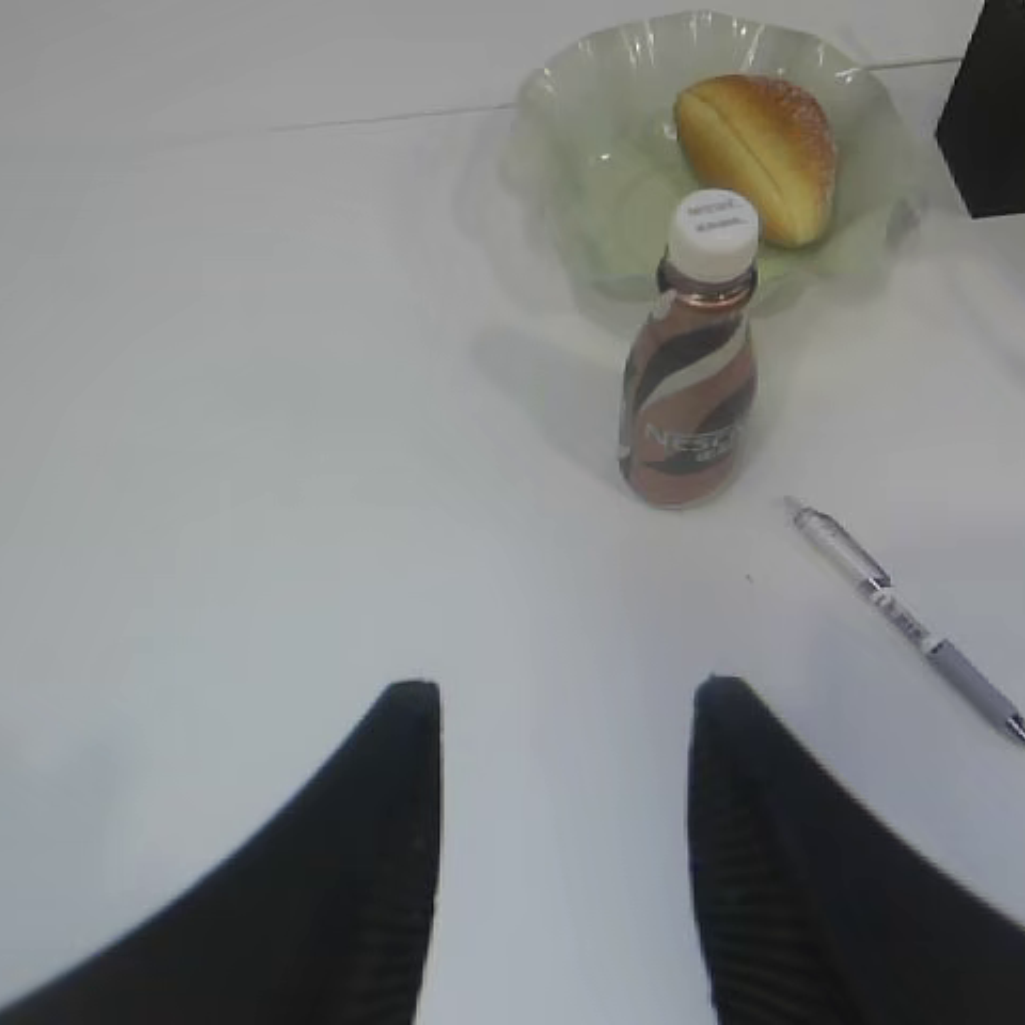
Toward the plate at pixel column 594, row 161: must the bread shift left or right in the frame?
left

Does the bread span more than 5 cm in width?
yes

